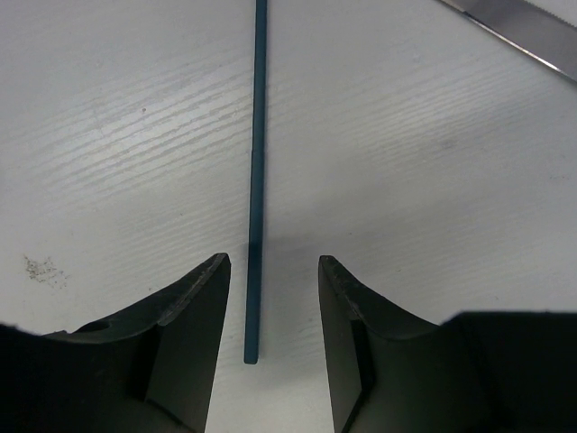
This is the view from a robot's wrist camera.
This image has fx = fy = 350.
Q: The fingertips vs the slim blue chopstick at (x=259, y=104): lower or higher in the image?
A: lower
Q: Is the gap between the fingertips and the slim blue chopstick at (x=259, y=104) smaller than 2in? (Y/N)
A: N
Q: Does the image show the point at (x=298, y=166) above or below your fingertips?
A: above
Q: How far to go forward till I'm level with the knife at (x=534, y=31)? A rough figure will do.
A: 7cm
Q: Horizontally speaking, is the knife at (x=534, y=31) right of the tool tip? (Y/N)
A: Y
